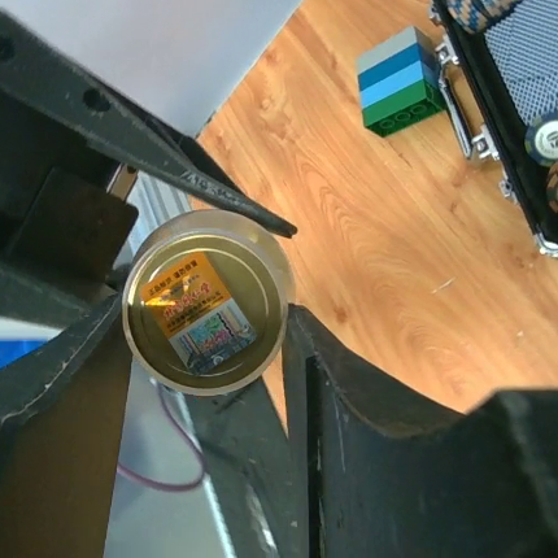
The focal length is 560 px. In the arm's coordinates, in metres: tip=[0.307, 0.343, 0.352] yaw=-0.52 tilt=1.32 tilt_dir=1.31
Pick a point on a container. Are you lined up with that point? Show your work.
Container: pixel (213, 239)
Where the gripper would land if lowered vertically: (207, 310)
Gap right in the image ≈ 0.017 m
Gap up in the image ≈ 0.012 m
Image right, in the arm's axes = (cos(yaw), sin(yaw)) = (cos(-0.52), sin(-0.52)) = (0.868, -0.497)
Image up, in the arm's axes = (-sin(yaw), cos(yaw)) = (0.497, 0.868)
Move = gap right * image right + gap up * image up = 0.017 * (0.868, -0.497) + 0.012 * (0.497, 0.868) = (0.021, 0.002) m
Target = tip + move = (0.307, 0.343) + (0.021, 0.002) = (0.328, 0.345) m
Length of the move = sqrt(0.021^2 + 0.002^2) = 0.021 m
Lined up (within 0.02 m)? 0.021 >= 0.02, so no
